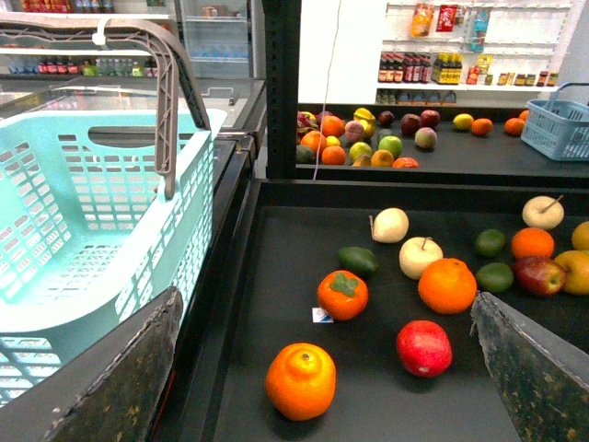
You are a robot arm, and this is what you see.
Q: To centre the grey handle by extending the frame, which side should I extend, right or left?
A: left
Q: Turn the image a quarter turn anticlockwise: which of the orange persimmon or the grey handle is then nearer the left-hand edge?
A: the grey handle
Q: If the image were flipped top to bottom before planning, on which side, right or left, would the grey handle appear?
A: left
Q: Taking the top-left corner as the origin, which would have the minimum y pixel coordinate, the grey handle or the bright orange knobbed tangerine @ (300, 381)?
A: the grey handle
Q: If the camera faces along -z, as in OpenGL, which would have the larger z coordinate, the grey handle or the round red pomegranate?
A: the grey handle
